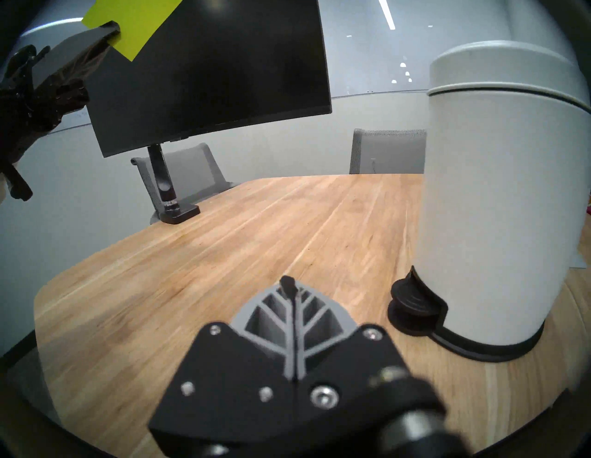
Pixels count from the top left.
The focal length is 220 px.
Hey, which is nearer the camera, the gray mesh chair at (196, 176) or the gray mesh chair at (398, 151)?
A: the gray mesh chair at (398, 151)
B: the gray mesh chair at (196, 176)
A

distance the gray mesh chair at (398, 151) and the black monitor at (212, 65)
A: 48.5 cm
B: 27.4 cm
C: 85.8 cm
C

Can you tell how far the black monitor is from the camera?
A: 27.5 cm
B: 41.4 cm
B

